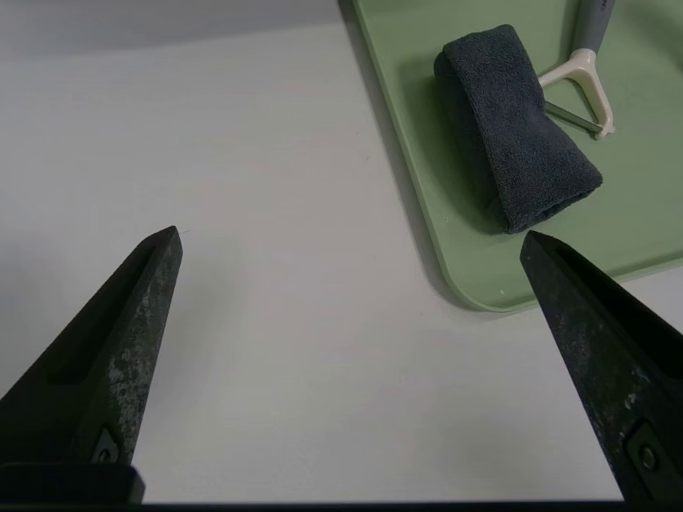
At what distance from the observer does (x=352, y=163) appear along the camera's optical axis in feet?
0.99

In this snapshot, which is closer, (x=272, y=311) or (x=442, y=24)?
(x=272, y=311)

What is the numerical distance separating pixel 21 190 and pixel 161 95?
101mm

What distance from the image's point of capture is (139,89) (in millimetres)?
284

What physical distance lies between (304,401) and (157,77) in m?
0.22

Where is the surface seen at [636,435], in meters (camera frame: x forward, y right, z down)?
(0.083, 0.052, 0.032)

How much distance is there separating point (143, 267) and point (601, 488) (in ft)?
0.97

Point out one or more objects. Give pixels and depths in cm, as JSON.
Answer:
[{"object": "cloth", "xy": [514, 128], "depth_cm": 27.4}, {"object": "tray", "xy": [678, 214], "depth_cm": 34.0}]

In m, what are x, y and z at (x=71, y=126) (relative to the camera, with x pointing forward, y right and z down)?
(0.268, -0.164, -0.078)

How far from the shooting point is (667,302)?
0.32m

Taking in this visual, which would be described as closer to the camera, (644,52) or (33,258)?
(33,258)

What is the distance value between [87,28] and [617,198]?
1.241 feet

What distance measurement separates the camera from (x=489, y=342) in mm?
287

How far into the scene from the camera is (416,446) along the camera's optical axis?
0.26m

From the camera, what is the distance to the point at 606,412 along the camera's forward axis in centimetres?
9.2

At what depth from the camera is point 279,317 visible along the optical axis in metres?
0.26

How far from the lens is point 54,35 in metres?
0.28

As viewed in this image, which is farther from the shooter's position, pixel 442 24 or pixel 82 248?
pixel 442 24
